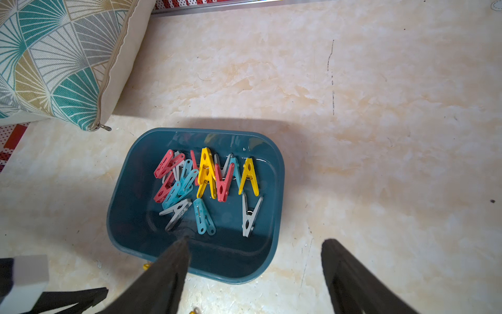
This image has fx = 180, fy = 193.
* **the red clothespin at (170, 161) along-axis offset from the fingertips:** 202 mm
* **the yellow clothespin at (248, 173) from gripper fingertips:** 174 mm
* **fingertip approach distance the blue clothespin at (203, 218):** 130 mm
